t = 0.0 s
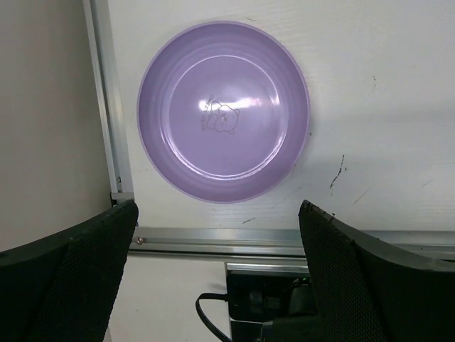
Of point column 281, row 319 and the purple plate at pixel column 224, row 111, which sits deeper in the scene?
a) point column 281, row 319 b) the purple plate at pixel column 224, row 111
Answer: b
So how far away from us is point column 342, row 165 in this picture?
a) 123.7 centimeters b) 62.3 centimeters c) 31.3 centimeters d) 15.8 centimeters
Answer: c
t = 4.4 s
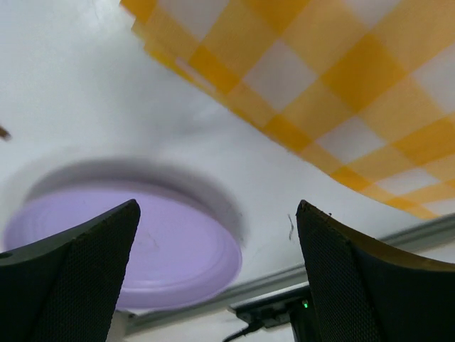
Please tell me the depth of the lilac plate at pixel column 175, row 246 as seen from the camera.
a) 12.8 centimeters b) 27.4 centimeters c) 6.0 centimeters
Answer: b
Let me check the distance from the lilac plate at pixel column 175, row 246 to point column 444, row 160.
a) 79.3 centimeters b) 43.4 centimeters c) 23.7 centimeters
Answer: c
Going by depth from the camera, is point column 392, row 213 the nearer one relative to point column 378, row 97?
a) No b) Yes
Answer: a
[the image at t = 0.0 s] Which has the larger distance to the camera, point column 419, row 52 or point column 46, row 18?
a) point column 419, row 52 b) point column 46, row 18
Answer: b
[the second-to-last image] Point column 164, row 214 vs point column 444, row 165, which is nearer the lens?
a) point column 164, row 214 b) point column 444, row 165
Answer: b
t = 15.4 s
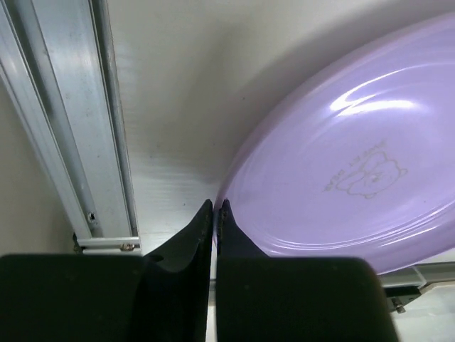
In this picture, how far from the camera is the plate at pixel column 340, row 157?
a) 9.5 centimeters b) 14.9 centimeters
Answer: b
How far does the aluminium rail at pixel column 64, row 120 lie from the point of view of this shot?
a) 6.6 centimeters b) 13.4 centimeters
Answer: b
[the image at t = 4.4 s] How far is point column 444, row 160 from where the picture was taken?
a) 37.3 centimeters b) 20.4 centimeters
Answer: b
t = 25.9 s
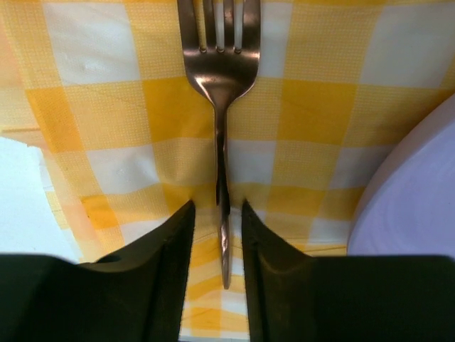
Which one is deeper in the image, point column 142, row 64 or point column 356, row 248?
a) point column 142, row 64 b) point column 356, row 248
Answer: b
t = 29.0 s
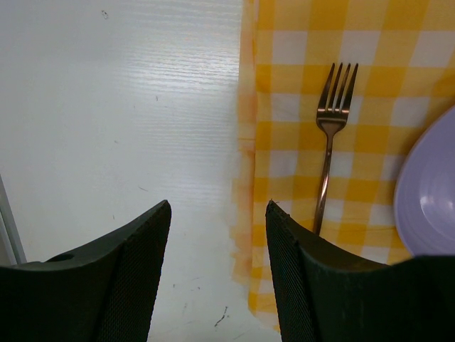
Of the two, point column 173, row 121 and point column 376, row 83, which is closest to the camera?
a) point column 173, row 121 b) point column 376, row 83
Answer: b
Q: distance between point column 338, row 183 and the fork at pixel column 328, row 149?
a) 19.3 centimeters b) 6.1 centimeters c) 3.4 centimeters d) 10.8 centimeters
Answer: c
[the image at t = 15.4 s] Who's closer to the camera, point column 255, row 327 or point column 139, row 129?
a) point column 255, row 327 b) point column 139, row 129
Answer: a
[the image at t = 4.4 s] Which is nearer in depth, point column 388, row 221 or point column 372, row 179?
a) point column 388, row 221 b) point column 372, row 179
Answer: b
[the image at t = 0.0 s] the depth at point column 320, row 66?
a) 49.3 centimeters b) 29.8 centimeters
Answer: b
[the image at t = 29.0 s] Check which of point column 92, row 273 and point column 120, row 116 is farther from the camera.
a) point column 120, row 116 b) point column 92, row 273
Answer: a
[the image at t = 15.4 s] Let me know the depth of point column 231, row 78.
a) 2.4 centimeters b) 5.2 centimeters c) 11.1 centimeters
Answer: c
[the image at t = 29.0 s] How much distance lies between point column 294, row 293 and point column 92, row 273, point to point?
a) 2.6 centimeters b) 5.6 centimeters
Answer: b
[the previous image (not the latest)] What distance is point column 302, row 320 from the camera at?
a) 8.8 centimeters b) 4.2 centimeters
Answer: b
